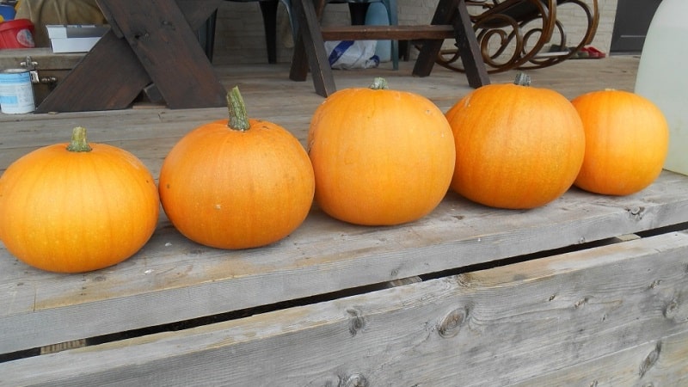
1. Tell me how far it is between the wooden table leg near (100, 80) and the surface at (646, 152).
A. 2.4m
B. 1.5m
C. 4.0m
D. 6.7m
B. 1.5m
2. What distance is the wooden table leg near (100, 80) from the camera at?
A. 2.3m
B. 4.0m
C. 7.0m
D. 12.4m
A. 2.3m
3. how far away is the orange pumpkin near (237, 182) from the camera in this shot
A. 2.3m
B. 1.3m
B. 1.3m
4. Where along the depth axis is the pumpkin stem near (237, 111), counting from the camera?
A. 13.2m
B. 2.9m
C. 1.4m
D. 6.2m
C. 1.4m
